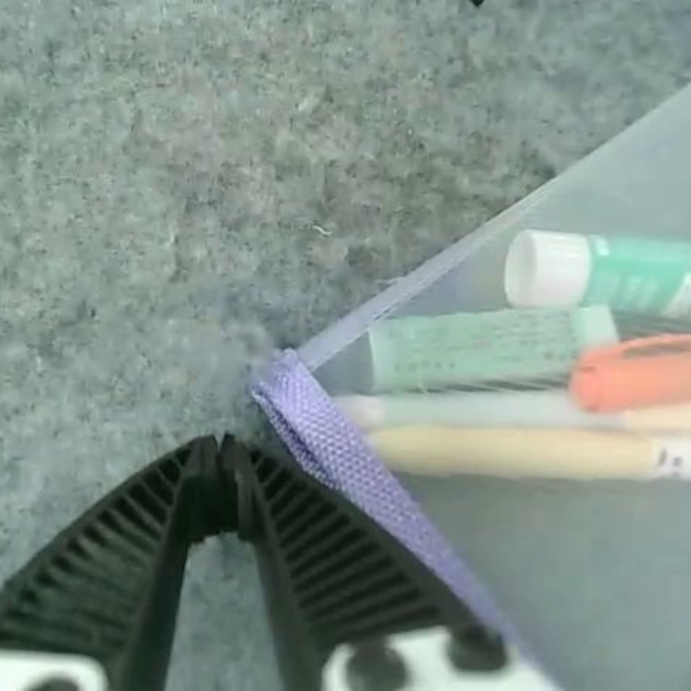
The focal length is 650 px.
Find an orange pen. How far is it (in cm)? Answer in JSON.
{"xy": [649, 373], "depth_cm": 15.2}
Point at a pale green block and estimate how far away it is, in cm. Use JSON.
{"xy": [477, 353], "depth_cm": 15.4}
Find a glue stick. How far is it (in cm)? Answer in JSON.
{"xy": [626, 274], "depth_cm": 15.7}
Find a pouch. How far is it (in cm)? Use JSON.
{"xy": [307, 419], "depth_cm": 13.5}
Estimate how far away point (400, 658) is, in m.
0.072
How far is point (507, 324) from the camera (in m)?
0.156
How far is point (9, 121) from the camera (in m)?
0.164
